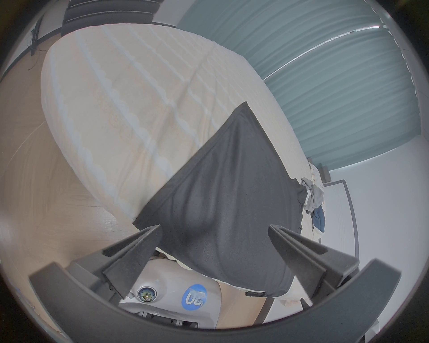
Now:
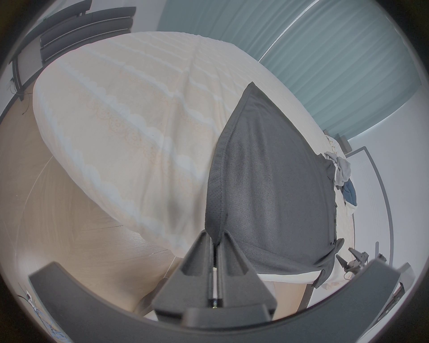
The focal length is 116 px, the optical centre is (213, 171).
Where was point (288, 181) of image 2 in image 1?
[251, 197]
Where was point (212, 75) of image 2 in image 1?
[210, 89]
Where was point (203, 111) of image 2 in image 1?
[190, 122]
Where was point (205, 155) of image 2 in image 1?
[181, 161]
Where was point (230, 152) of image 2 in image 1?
[202, 163]
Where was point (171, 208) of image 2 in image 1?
[144, 197]
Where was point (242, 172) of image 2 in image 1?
[208, 181]
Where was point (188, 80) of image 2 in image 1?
[185, 90]
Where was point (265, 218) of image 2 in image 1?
[220, 223]
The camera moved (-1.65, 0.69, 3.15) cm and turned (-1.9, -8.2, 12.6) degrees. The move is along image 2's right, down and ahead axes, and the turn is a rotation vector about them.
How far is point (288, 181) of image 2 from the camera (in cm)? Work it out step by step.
In image 1: (251, 197)
Lens distortion: too large to triangulate
Depth by eye ~ 20.0 cm
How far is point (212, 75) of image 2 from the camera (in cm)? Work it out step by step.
In image 1: (210, 89)
Lens distortion: too large to triangulate
Depth by eye ~ 22.8 cm
